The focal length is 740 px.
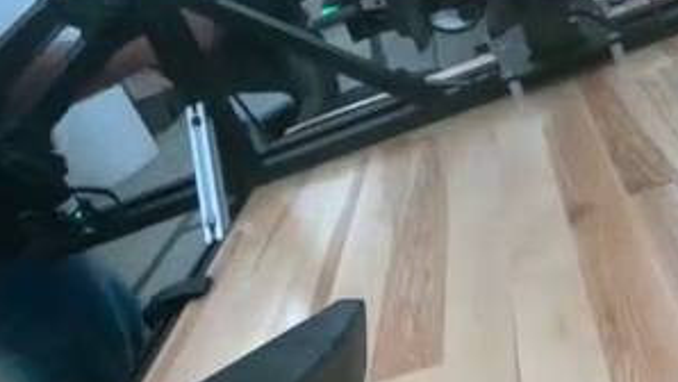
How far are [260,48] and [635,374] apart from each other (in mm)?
548

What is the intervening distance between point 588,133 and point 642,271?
0.704 ft

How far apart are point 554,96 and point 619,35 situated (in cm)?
9.4

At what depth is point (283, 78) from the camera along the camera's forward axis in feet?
2.612

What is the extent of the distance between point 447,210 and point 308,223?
0.494 feet

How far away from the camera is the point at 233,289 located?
0.619 metres

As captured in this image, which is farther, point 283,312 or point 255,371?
point 283,312

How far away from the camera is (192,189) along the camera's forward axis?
0.866m

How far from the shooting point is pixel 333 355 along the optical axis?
88 millimetres

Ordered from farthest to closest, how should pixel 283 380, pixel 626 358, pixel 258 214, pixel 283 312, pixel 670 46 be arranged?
pixel 258 214, pixel 670 46, pixel 283 312, pixel 626 358, pixel 283 380

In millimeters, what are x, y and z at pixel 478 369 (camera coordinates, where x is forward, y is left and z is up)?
(386, -75, -95)

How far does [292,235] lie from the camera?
26.30 inches

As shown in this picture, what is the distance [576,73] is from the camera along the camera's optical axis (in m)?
0.711

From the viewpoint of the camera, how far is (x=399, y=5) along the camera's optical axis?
0.589 m

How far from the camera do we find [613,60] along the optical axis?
0.699 metres

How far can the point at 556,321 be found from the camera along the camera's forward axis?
0.390 m

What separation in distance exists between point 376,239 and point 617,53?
32.1 centimetres

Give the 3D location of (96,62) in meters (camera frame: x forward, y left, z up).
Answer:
(0.808, 0.241, 0.131)

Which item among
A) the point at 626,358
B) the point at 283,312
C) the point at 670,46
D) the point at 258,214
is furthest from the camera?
the point at 258,214

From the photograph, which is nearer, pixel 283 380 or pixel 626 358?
pixel 283 380

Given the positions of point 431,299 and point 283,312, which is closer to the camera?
point 431,299

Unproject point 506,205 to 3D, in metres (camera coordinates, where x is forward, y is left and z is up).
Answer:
(0.534, -0.124, -0.011)

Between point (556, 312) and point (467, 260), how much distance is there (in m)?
0.102
